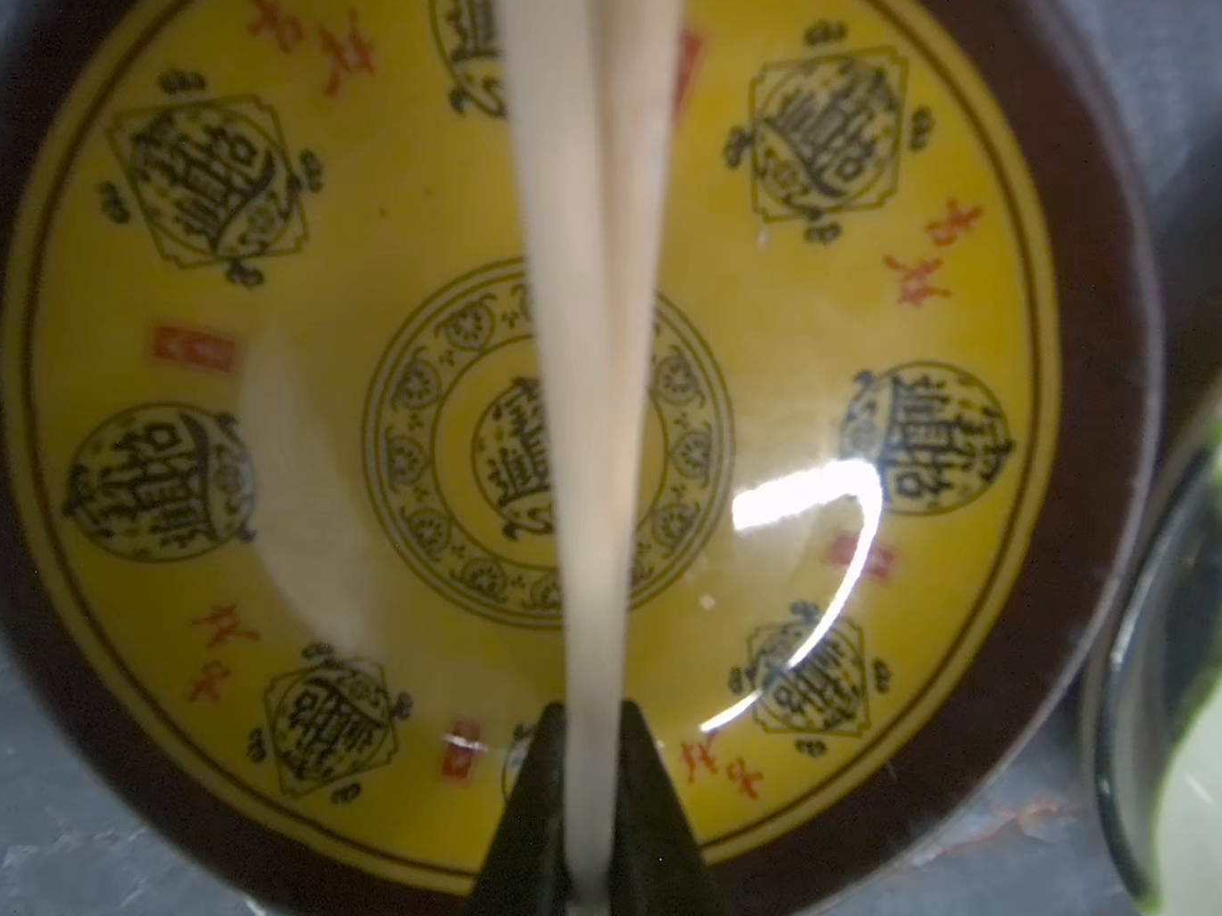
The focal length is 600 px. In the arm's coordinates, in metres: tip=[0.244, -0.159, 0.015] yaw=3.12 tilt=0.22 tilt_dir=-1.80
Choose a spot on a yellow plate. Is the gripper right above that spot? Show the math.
Yellow plate: at (105, 399)
Spot straight below the gripper: (588, 725)
Error right in the image ≈ -0.063 m
Error up in the image ≈ 0.052 m
Image right, in the arm's axes = (cos(yaw), sin(yaw)) = (cos(3.12), sin(3.12)) = (-1.000, 0.022)
Image up, in the arm's axes = (-sin(yaw), cos(yaw)) = (-0.022, -1.000)
Move = error right * image right + error up * image up = -0.063 * (-1.000, 0.022) + 0.052 * (-0.022, -1.000) = (0.062, -0.053) m
Target = tip + move = (0.244, -0.159) + (0.062, -0.053) = (0.306, -0.212) m
Length of the move = sqrt(0.062^2 + (-0.053)^2) = 0.082 m
Lined up (within 0.02 m)? 0.082 >= 0.02, so no
